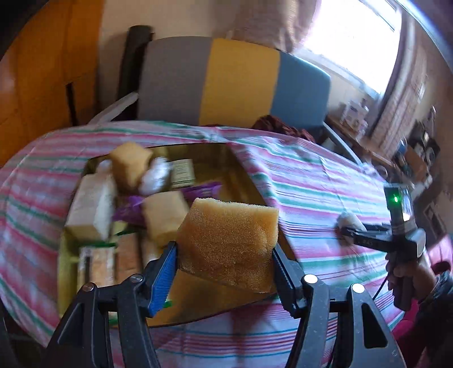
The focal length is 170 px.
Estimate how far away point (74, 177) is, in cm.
28.0
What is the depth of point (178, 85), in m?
0.782
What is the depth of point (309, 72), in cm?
73.5
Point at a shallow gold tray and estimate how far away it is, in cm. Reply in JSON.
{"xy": [197, 298], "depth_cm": 18.6}
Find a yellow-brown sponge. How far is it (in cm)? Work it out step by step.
Pixel: (227, 242)
Opposite edges: (176, 236), (272, 250)
Size in the image = √((272 - 176)² + (250 - 236)²) = 97 px
Actual size ≈ 6.2 cm
Depth = focal length · actual size / size in the image = 170 · 6.2 / 97 = 10.9 cm
